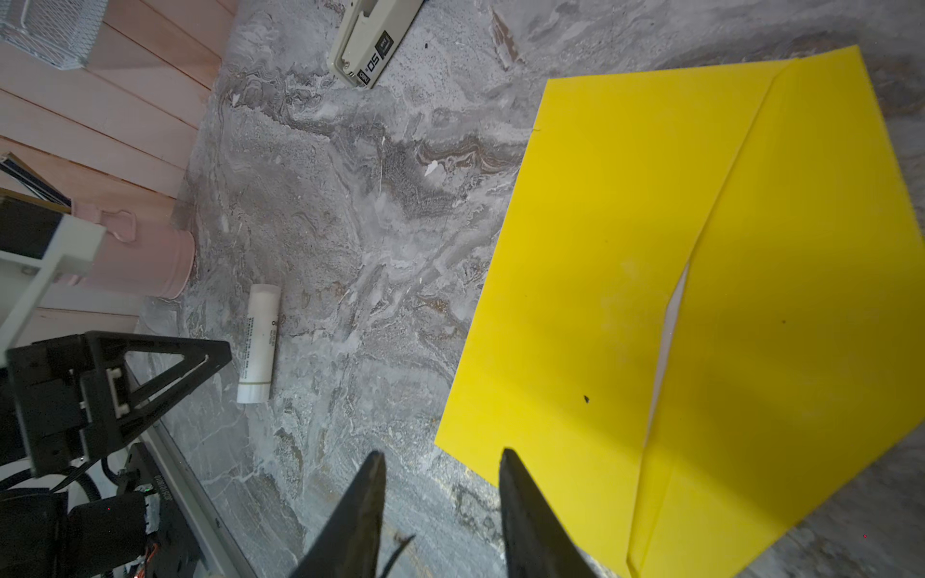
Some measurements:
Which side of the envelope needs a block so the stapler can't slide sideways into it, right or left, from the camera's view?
Left

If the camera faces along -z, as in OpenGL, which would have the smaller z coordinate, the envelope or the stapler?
The stapler

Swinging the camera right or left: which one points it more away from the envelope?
Left

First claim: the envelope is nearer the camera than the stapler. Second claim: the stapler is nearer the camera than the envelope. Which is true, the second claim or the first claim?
The first claim

